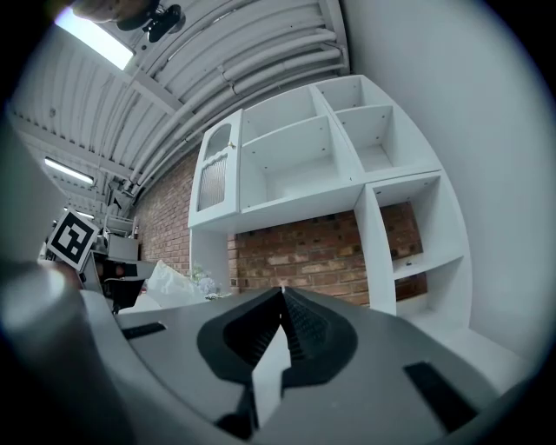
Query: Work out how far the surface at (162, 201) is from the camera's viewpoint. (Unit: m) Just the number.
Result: 1.413
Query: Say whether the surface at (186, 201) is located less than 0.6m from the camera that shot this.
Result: No.
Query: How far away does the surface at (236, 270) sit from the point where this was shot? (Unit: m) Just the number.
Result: 0.750
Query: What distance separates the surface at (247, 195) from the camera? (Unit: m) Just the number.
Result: 0.503
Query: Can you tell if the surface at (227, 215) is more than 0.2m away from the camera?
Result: Yes.
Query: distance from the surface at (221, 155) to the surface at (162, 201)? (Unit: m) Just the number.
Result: 1.605
